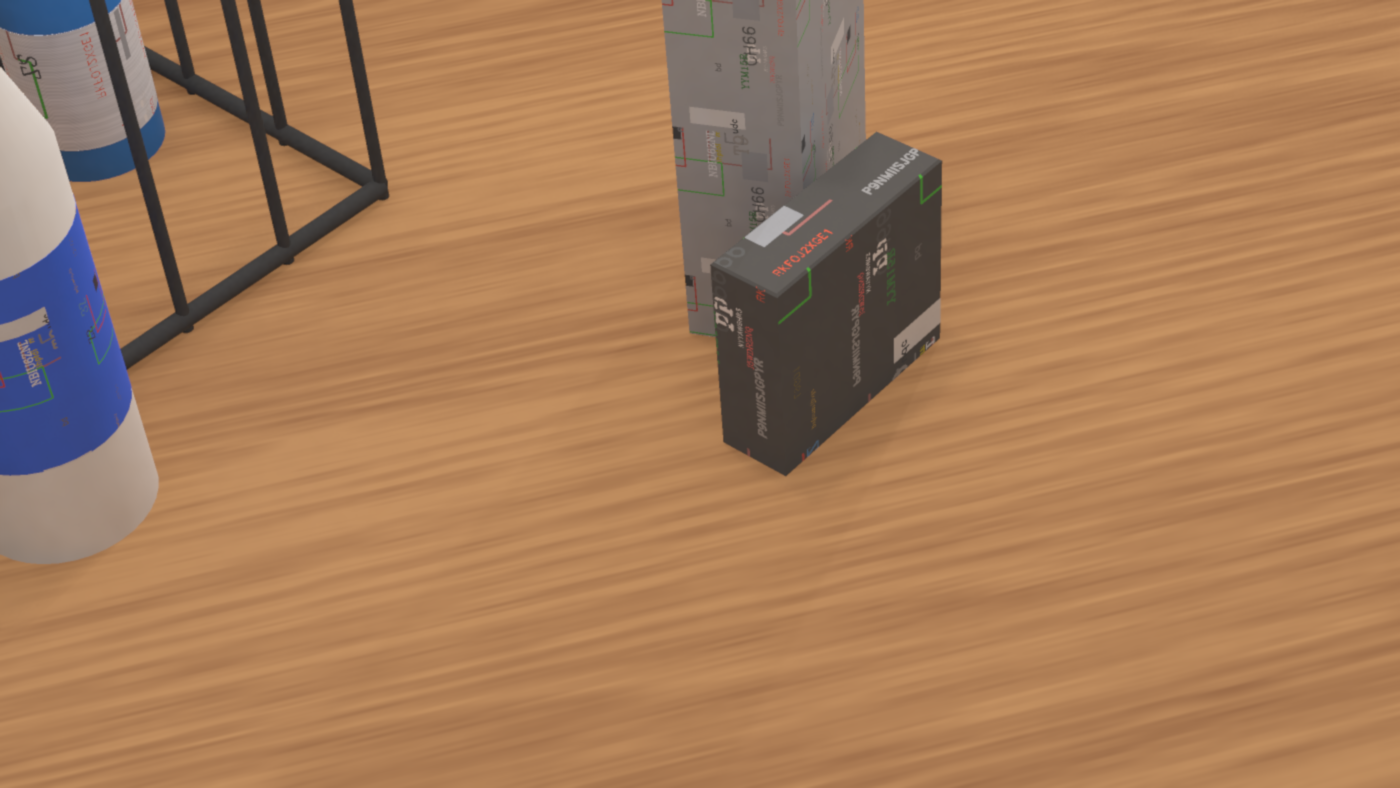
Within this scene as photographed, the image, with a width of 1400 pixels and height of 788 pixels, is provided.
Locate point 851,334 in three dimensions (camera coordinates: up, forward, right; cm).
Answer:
(1.9, 76.2, 4.9)

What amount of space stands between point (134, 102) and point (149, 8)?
110 mm

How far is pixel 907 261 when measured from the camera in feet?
2.528

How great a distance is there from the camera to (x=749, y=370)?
0.747 m

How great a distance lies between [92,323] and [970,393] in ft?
0.933

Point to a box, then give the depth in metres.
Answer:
(828, 301), 0.741 metres

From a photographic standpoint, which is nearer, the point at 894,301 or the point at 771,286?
the point at 771,286

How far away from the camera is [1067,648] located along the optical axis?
2.325ft

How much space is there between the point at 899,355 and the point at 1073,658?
0.135 metres

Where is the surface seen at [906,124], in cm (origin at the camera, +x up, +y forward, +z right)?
(10.2, 90.4, 7.9)

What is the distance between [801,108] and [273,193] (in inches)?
8.18

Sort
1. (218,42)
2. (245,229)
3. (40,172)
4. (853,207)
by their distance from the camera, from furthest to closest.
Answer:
(218,42) → (245,229) → (853,207) → (40,172)

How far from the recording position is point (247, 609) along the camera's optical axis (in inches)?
29.14

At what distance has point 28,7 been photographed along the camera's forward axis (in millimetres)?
855

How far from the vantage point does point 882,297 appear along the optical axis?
0.768 meters

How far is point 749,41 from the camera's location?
0.730 metres

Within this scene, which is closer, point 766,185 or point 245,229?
point 766,185

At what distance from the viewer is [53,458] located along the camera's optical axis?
2.398 feet
